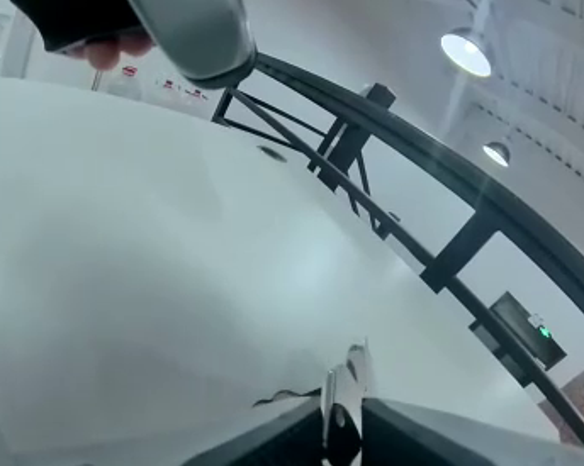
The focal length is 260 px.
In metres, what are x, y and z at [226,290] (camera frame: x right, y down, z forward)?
(-0.046, 0.039, 0.176)

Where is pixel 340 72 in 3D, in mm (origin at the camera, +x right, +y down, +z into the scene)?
(558, -2144, 3144)

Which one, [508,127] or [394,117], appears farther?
[508,127]

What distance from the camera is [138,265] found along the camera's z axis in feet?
0.517

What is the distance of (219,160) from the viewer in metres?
0.382

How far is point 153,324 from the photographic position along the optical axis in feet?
0.421

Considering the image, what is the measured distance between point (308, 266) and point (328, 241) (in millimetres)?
84

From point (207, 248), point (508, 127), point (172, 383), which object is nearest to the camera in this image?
point (172, 383)

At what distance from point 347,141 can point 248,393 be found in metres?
2.167

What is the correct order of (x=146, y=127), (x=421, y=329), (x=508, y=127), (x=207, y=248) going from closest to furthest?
(x=207, y=248) < (x=421, y=329) < (x=146, y=127) < (x=508, y=127)

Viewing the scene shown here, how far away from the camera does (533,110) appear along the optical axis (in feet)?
8.653

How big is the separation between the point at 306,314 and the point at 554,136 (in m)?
5.409

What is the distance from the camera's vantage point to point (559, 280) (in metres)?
0.326

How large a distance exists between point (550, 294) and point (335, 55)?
17.957 feet

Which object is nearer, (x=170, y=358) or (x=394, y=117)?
(x=170, y=358)

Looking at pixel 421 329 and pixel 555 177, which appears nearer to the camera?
pixel 421 329

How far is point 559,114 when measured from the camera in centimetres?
234.2

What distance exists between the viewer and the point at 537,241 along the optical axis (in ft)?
1.192

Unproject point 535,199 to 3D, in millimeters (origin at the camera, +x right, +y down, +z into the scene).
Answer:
(4604, -852, 3636)

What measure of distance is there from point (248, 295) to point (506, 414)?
31.2cm

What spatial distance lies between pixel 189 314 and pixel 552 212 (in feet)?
19.335

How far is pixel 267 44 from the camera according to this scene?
102.58 inches

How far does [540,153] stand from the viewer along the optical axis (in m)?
3.561
